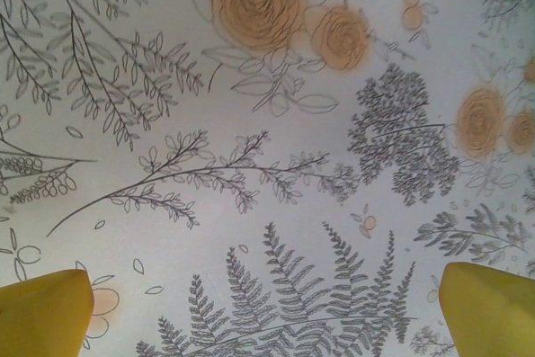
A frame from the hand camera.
how far till the fingertips are even with the paper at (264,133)
Measure in centimeters.
6.6

Can you confirm the jaws are lined up with the paper to within 4 centimeters?
yes

